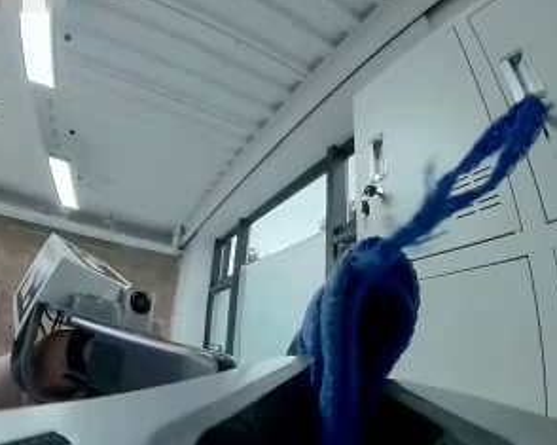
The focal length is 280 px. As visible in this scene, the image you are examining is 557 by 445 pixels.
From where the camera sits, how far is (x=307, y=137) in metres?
2.085

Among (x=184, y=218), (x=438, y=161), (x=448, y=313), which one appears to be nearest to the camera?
(x=448, y=313)

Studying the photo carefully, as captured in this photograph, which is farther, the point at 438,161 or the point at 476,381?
the point at 438,161

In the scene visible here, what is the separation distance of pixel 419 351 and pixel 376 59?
1517mm

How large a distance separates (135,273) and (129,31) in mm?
3757

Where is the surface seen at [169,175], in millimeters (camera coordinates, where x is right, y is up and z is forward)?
(-1219, 519, 3209)

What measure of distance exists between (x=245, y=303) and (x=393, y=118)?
2678 millimetres

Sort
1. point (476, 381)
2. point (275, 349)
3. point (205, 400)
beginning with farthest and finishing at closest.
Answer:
point (275, 349) > point (476, 381) > point (205, 400)

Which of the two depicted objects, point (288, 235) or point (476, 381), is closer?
point (476, 381)

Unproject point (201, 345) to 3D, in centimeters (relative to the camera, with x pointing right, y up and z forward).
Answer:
(-107.1, -162.7, 374.1)

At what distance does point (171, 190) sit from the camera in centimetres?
354.2

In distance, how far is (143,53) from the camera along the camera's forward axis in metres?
1.726

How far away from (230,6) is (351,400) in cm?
185.2

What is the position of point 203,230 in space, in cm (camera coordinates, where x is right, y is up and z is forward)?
(-106.1, -10.5, 413.5)

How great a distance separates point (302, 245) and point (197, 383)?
2180mm

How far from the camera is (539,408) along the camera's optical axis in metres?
0.187

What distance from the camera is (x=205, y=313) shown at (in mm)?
3861

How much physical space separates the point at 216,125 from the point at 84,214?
9.606 ft

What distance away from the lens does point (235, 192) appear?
9.849 ft

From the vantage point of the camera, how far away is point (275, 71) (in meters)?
1.829

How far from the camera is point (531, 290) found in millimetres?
232

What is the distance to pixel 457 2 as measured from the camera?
96.7 centimetres
